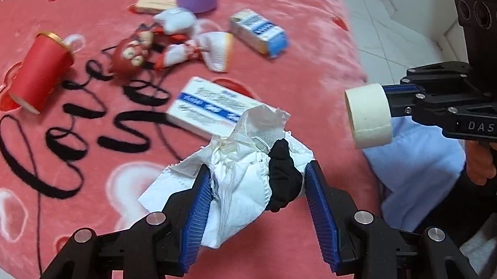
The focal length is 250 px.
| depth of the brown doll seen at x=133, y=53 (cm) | 25.9 |
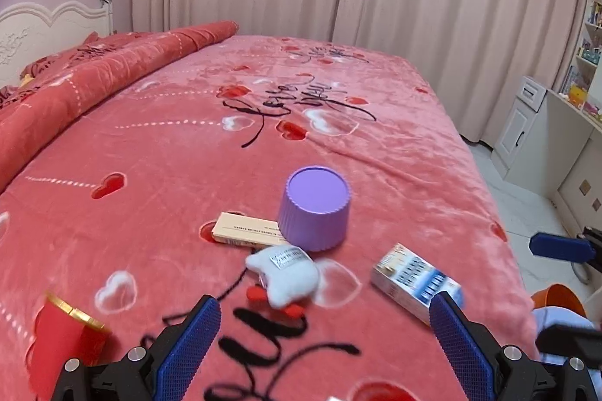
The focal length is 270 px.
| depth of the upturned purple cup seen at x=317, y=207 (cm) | 20.4 |
